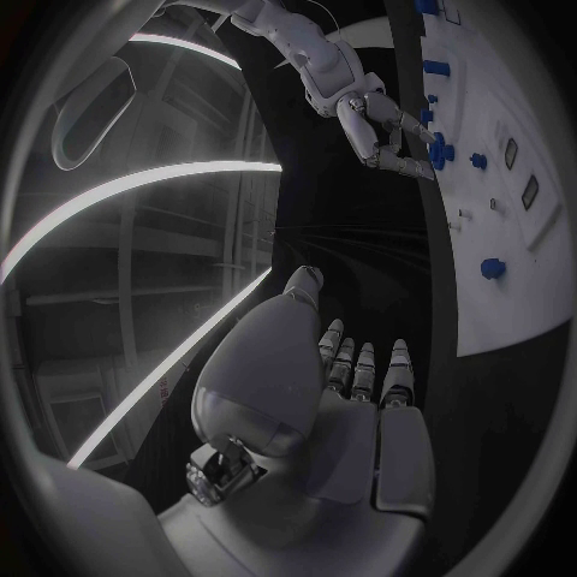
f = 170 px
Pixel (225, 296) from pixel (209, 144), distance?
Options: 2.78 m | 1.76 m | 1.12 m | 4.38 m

1.76 m

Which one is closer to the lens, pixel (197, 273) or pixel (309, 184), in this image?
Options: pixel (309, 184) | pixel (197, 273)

pixel (309, 184)

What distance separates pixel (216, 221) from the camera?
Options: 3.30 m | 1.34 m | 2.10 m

2.10 m

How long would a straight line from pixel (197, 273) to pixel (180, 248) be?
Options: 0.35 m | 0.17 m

0.35 m

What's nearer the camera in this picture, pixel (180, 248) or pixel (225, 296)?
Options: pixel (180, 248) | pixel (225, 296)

pixel (180, 248)

